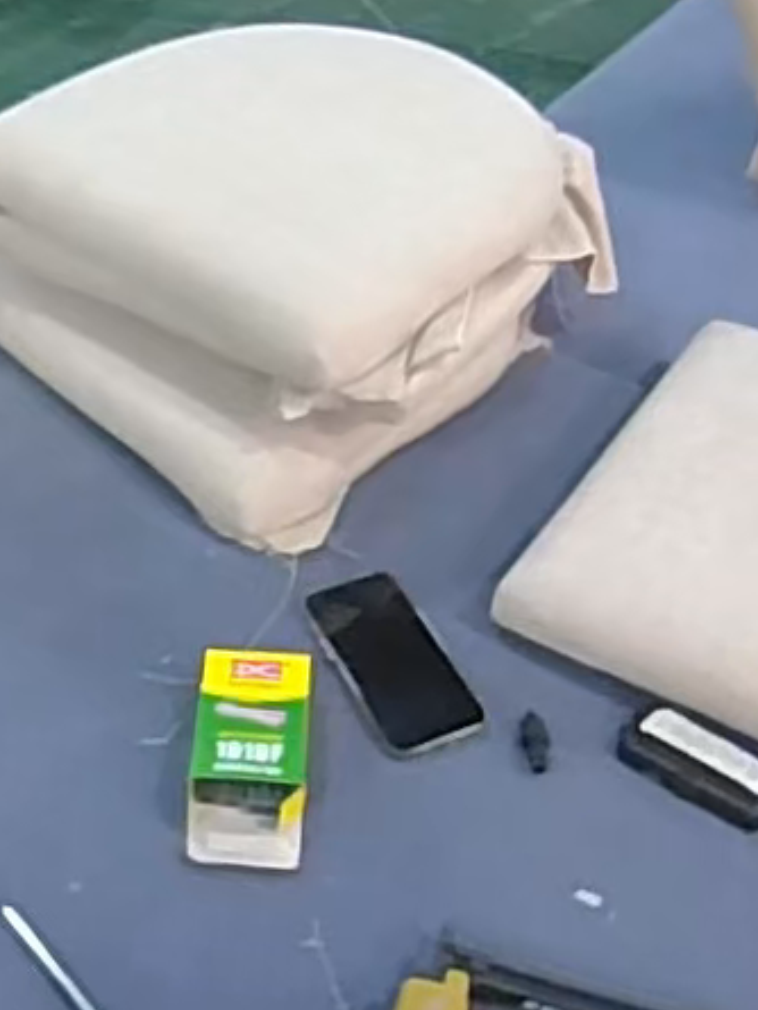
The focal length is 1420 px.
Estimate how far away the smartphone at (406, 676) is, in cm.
104.0
